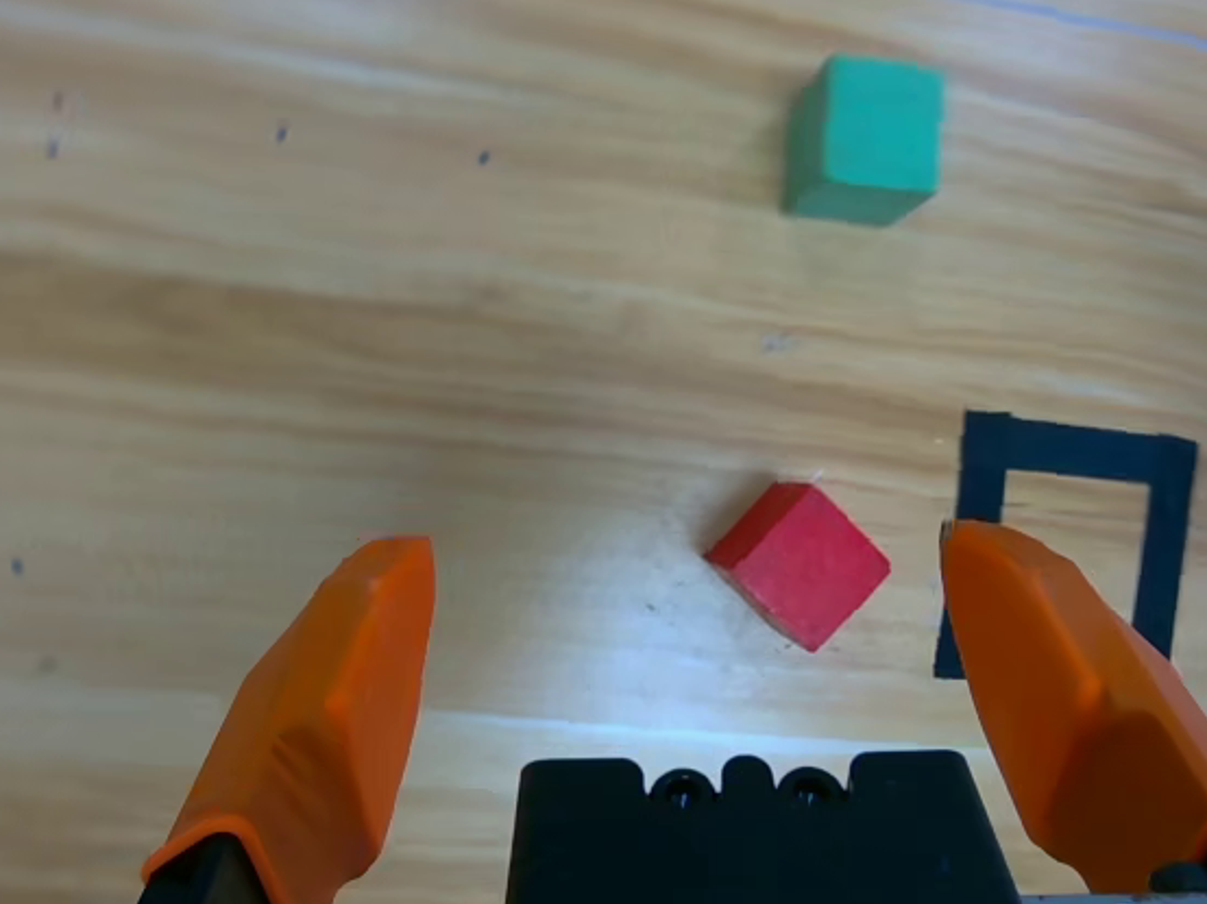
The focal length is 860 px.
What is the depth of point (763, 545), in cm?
27.4
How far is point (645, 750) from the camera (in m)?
0.313
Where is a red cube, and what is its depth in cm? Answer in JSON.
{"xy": [796, 563], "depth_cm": 27.6}
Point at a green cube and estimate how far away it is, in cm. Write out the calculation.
Location: (868, 136)
Opposite edges: (855, 222), (871, 60)
Size in pixels = sqrt((871 - 855)^2 + (222 - 60)^2) = 163 px
Real size ≈ 5.3 cm
Depth = focal length * real size / size in pixels = 860 * 5.3 / 163 = 28.0 cm
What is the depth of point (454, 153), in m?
0.294
